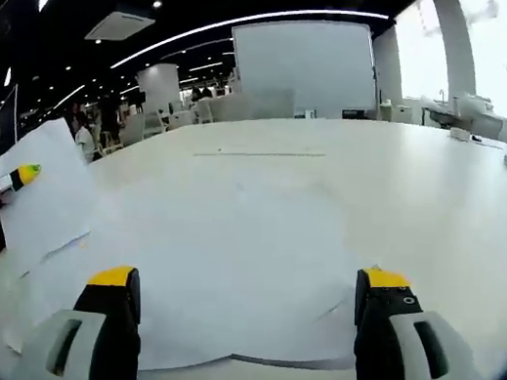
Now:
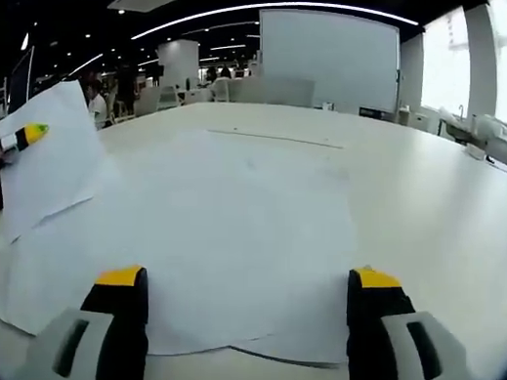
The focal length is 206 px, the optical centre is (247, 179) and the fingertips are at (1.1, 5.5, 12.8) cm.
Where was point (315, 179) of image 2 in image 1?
[304, 191]
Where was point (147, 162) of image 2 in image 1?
[134, 193]
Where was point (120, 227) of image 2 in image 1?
[117, 257]
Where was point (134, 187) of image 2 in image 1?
[125, 218]
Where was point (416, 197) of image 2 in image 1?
[408, 191]
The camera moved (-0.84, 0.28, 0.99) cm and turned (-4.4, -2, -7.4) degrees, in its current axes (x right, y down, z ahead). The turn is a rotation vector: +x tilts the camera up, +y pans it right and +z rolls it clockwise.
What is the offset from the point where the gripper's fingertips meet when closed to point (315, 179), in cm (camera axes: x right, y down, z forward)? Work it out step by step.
In image 1: (304, 191)
Lens distortion: small
With the camera's turn undone = (304, 191) rotated by (4.4, 2, 7.4) degrees = (311, 183)
Parallax in x = 311 - 315 = -4 px, too small to triangulate
Depth by eye ≈ 24.7 cm
Right of the camera ≈ 8.4 cm
Down from the camera ≈ 0.0 cm
From the fingertips = (right, down, depth) - fingertips = (8.4, 0.0, 24.7) - (1.1, 5.5, 12.8) = (7.3, -5.5, 11.9) cm
Between the fingers? no
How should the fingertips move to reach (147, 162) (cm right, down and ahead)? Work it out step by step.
In image 1: (134, 193)
Lens distortion: too large to triangulate
Depth by eye ≈ 29.5 cm
Right of the camera ≈ -15.8 cm
Down from the camera ≈ -2.6 cm
From the fingertips = (right, down, depth) - fingertips = (-15.8, -2.6, 29.5) - (1.1, 5.5, 12.8) = (-16.9, -8.1, 16.7) cm
Between the fingers? no
